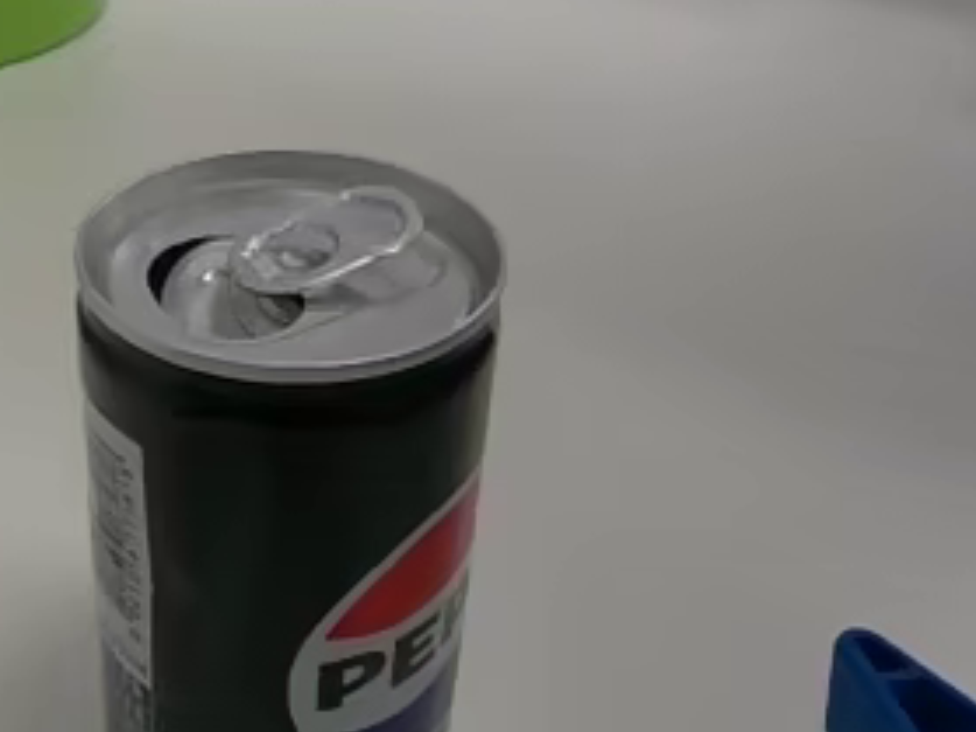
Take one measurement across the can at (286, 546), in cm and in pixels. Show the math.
Real span ≈ 4.8 cm
Edges: (92, 546), (470, 546)
Span in pixels = 470 − 92 = 378 px
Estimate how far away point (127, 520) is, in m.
0.166
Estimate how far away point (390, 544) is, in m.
0.162
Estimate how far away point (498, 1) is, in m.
0.539
